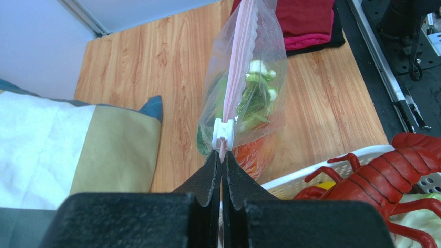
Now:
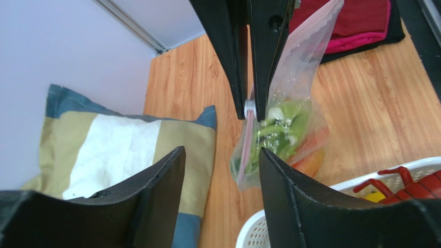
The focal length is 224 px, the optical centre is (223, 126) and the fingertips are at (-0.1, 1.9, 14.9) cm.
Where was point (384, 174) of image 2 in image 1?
[333, 163]
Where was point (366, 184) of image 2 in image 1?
[317, 173]
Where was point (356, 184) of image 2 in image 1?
[307, 173]
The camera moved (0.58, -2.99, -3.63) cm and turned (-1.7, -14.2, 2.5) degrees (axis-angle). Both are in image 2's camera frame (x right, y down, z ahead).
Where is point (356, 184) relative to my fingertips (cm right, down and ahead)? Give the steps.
Match in image 1: (307, 173)
Lens distortion: small
Corrected for the turn = (307, 173) rotated by (1.7, 14.2, -2.5) degrees = (380, 167)
Parallax in x = 380 - 356 = 24 px
Pixels from centre = 380 - 223 = 157 px
Depth = (focal length * move right - pixels from centre * move ahead) / parallax = (224 * 0.58 - 157 * (-3.63)) / 24 = (129.92 - (-569.91)) / 24 = 699.83 / 24 = 29.2 cm
Right of the camera ~ 17.4 cm
Down from the camera ~ 7.7 cm
Offset = (right, down, depth) - fingertips = (17.4, 7.7, 29.2) - (-0.1, 1.9, 14.9) = (17.5, 5.8, 14.3) cm
Would closing now pinch that exact spot? no
